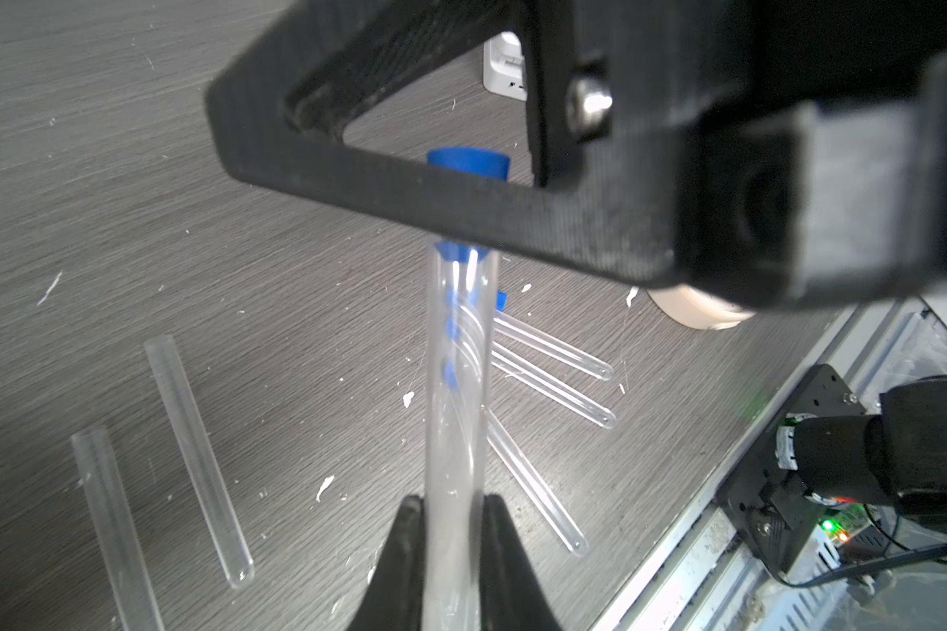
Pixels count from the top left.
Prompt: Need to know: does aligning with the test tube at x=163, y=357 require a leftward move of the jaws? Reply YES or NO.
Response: YES

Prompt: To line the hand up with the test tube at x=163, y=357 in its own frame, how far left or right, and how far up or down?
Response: left: 7.1 in, then down: 1.6 in

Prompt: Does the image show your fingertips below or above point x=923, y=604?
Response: above

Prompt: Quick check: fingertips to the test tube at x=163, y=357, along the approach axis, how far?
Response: 5.3 in

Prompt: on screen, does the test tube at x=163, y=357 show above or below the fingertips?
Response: above

